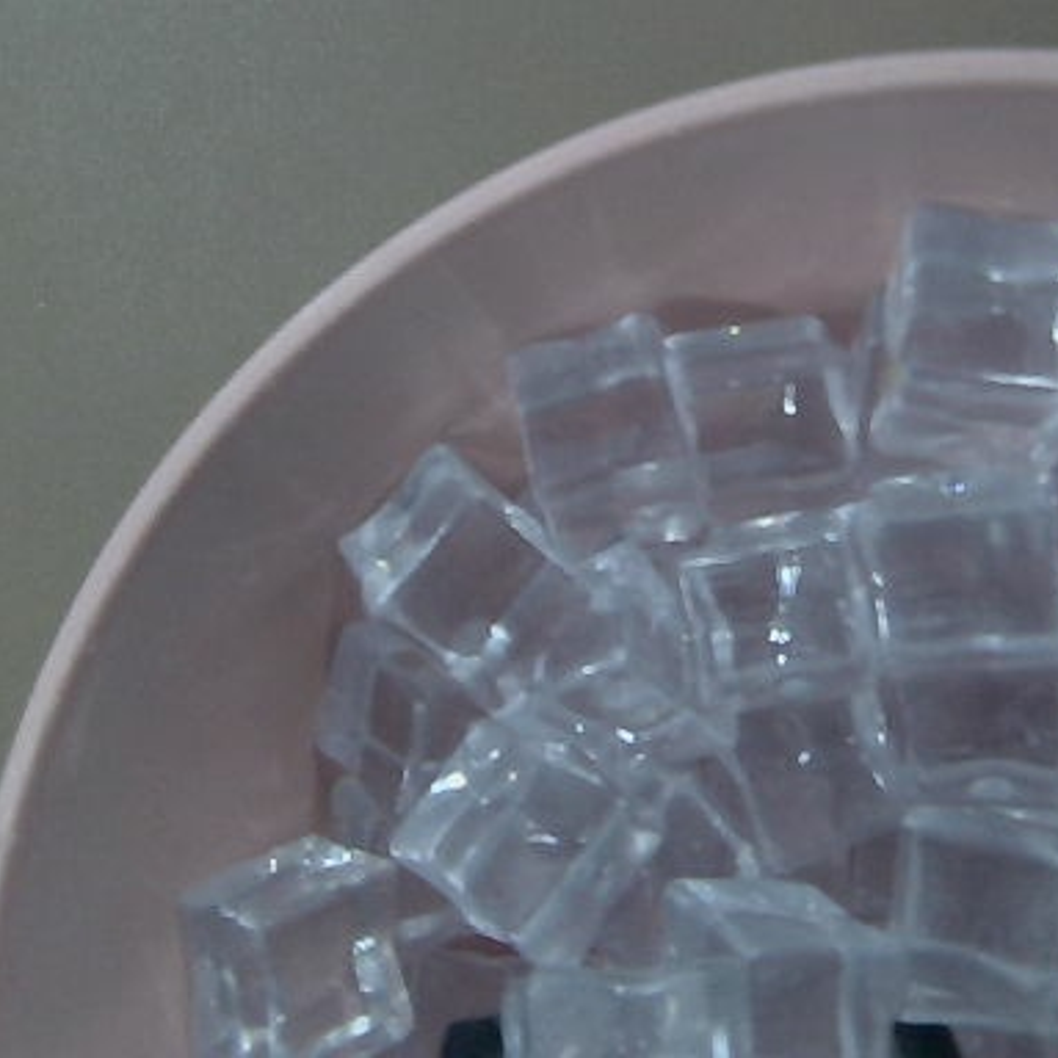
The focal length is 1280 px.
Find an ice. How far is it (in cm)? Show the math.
Location: (296, 976)
Opposite edges: (190, 962), (391, 941)
Size in the image = √((391 - 190)² + (962 - 941)²) = 202 px
Actual size ≈ 2.4 cm
Distance = focal length · actual size / size in the image = 1280 · 2.4 / 202 = 15.2 cm
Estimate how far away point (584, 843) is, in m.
0.155
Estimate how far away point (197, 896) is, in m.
0.158
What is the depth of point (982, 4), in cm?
22.3
